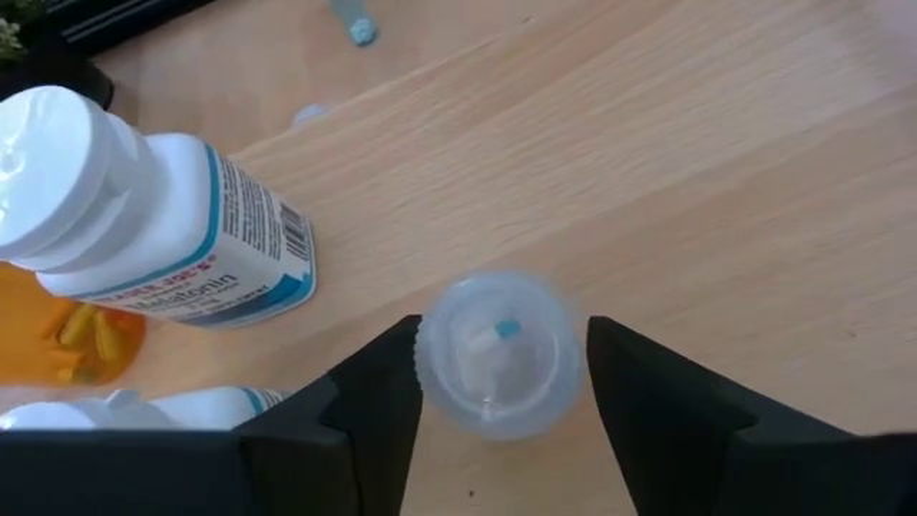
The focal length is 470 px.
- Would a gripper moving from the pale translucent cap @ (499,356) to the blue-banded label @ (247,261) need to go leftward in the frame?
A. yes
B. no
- A. yes
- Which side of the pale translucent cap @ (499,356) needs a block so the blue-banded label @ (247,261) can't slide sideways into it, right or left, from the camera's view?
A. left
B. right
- A. left
